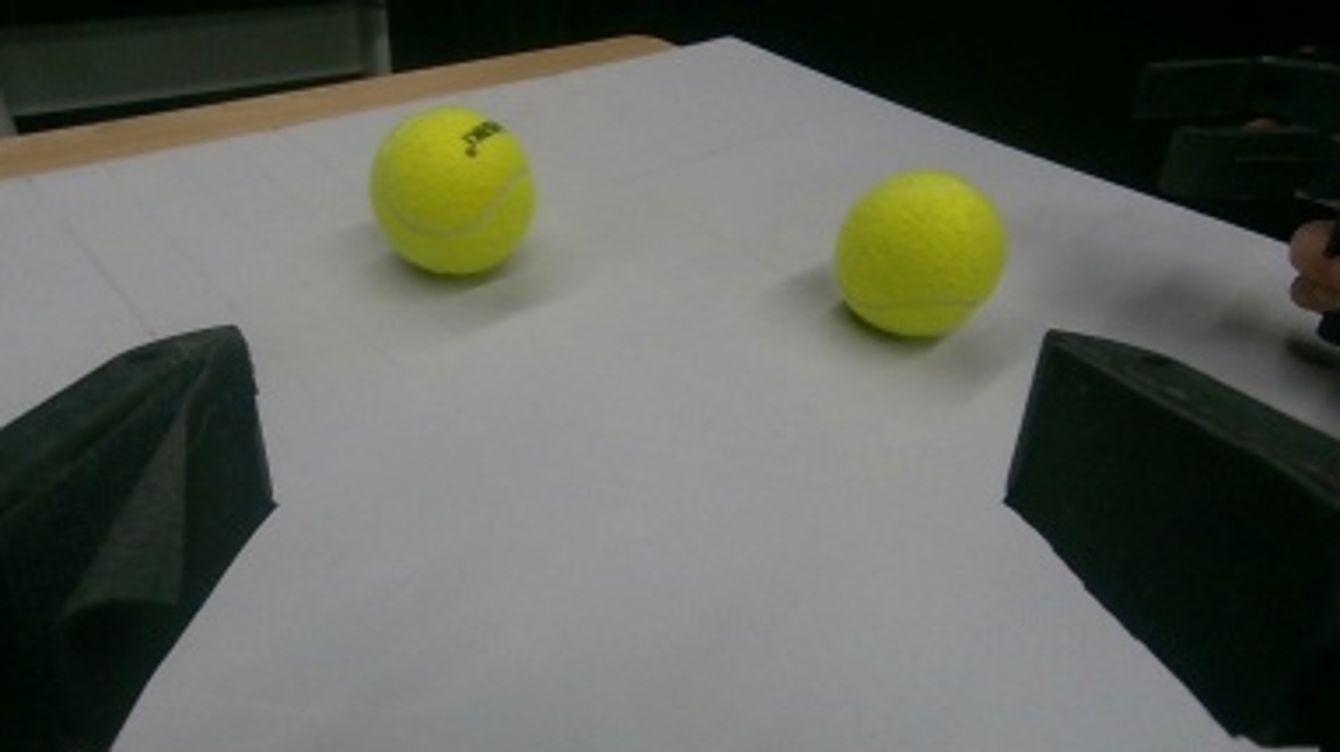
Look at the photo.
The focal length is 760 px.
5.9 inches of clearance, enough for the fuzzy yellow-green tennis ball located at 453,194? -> yes
